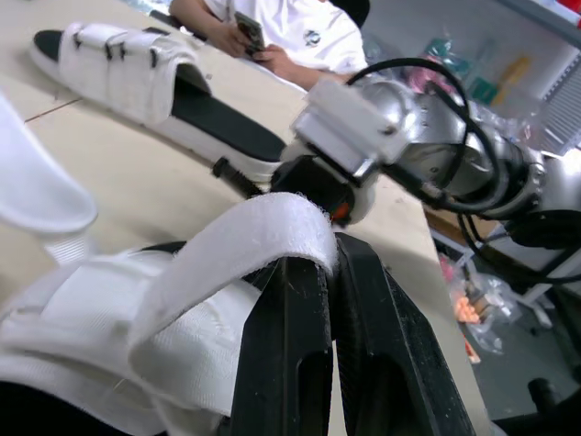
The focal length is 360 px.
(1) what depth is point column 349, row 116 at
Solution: 6.1 inches
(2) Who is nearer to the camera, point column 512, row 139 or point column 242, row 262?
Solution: Point column 242, row 262
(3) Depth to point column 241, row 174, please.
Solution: 8.5 inches
